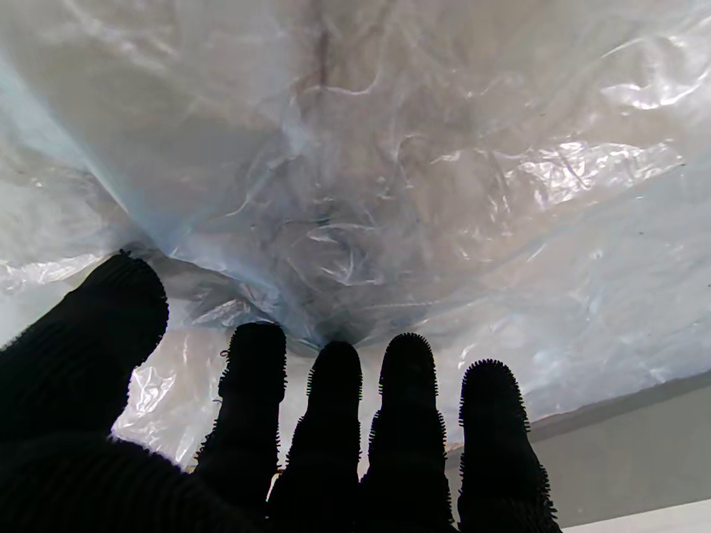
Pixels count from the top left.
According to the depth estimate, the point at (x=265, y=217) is 102 millimeters from the camera.
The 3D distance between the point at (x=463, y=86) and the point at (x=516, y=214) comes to 46 millimeters.
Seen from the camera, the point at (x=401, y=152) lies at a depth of 98 millimeters.
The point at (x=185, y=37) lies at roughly 70 millimeters from the camera.
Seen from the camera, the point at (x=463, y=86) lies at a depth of 88 millimeters.
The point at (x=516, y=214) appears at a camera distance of 121 millimeters.
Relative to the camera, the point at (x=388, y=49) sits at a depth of 79 millimeters.
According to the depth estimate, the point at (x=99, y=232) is 95 millimeters from the camera.
